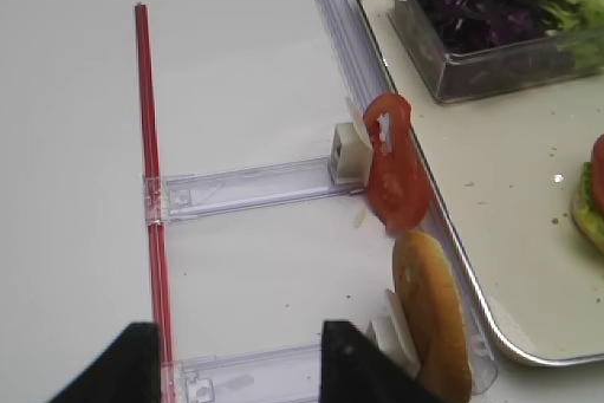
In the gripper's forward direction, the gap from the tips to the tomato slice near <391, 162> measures 26.5 cm.
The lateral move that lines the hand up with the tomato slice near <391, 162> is 10.3 cm right.
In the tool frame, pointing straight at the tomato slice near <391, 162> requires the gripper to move down.
